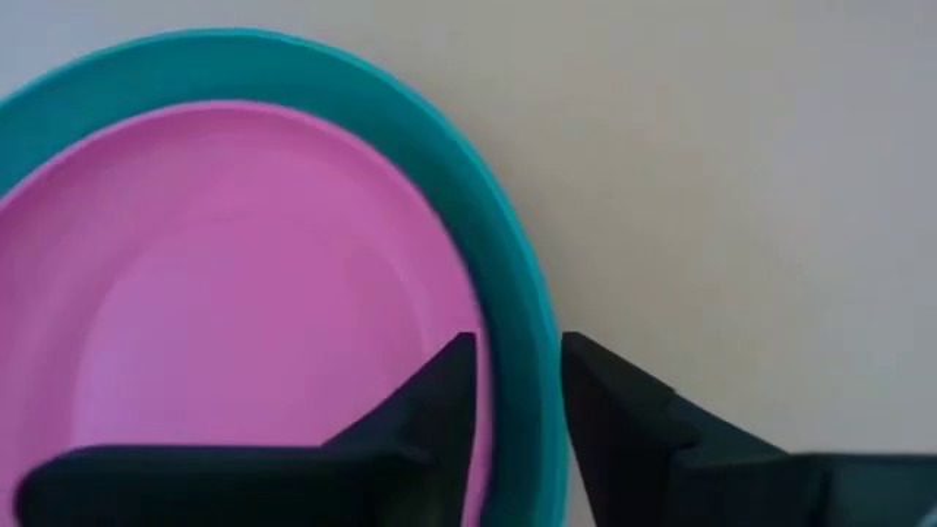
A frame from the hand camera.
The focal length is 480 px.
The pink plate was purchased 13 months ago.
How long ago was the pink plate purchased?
The pink plate was purchased 13 months ago.
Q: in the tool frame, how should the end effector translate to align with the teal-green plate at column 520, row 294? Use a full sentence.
Aligning the claw with the teal-green plate at column 520, row 294 in the end effector's frame takes 0.3 centimeters right and 0.4 centimeters up.
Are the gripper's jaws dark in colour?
Yes, the gripper's jaws are dark in colour.
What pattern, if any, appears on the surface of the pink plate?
The surface of the pink plate is plain, with no printed pattern.
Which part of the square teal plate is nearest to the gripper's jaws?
The teal plate is round, not square.
